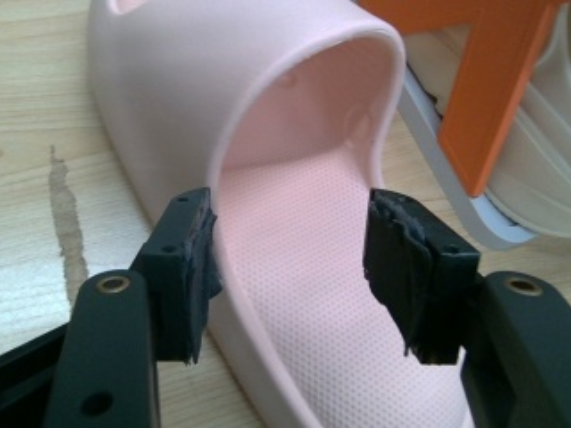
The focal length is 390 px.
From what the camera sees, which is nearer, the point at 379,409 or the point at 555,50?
the point at 379,409

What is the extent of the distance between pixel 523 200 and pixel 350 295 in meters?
0.108

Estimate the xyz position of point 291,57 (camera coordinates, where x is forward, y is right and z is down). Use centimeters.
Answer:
(10.9, 0.1, -4.4)

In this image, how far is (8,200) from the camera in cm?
14.1

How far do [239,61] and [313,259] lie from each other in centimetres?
8.7

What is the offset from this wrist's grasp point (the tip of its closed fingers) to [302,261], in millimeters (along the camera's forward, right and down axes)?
(53, 7, 18)

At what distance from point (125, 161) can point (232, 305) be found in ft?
0.249

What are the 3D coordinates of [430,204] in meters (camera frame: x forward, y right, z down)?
(0.217, 0.078, -0.005)

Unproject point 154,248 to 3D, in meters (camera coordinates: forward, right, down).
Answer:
(0.072, -0.025, 0.007)

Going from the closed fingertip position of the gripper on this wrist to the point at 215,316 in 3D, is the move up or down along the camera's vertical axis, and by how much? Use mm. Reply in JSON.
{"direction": "down", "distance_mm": 36}

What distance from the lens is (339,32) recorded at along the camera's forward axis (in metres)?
0.114

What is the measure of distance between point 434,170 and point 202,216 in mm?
172

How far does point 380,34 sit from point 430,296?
8.7cm

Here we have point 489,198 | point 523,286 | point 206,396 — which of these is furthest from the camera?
point 489,198

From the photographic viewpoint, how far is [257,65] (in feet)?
0.358

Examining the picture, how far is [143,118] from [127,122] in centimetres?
1.2

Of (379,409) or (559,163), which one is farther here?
(559,163)

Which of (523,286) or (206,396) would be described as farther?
(206,396)

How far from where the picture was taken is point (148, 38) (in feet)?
0.431

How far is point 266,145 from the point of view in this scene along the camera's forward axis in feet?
0.561

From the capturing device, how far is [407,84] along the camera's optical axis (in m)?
0.228

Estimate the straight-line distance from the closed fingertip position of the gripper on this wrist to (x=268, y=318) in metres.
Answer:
0.054

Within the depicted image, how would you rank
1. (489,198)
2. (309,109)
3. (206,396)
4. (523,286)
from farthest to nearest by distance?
(489,198) → (309,109) → (206,396) → (523,286)

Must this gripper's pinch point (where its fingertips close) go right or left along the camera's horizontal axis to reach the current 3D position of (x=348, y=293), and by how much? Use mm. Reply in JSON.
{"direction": "right", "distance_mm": 26}

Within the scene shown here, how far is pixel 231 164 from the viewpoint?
6.63 inches

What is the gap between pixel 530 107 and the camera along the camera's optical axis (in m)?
0.190

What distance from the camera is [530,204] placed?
0.664 ft
